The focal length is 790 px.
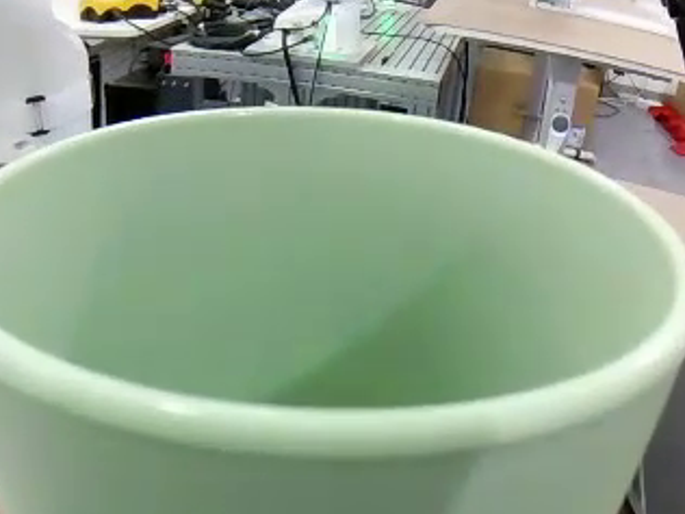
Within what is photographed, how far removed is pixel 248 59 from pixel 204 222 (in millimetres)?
1583

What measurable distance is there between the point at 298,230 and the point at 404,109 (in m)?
1.439

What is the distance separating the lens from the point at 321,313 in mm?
126

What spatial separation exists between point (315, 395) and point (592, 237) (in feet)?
0.183

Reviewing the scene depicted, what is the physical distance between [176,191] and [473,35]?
144.5cm

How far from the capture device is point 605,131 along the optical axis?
153.78 inches

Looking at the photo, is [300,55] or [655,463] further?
[300,55]

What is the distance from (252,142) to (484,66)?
3.262 m

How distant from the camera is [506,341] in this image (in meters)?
0.113

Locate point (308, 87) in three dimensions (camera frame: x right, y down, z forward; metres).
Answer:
(-0.068, -0.357, 1.627)

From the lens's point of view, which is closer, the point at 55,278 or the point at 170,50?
the point at 55,278

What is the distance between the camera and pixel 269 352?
12.7cm

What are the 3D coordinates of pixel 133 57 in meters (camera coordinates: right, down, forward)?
(-0.611, -0.605, 2.233)

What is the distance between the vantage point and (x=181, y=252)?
0.115 m

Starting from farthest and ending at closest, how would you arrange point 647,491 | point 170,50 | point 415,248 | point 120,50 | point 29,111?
point 120,50 > point 170,50 > point 29,111 > point 647,491 > point 415,248

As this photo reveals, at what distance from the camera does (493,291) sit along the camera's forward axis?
0.114m

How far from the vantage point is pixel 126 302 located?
0.366 ft

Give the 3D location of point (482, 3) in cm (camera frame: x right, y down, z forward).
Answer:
(33.4, -60.8, 178.9)

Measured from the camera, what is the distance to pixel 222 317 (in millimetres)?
122

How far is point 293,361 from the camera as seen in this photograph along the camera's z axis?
0.128m

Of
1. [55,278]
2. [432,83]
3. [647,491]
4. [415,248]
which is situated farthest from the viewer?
[432,83]

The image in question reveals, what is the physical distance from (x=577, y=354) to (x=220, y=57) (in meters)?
1.633

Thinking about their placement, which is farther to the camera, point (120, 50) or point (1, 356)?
point (120, 50)
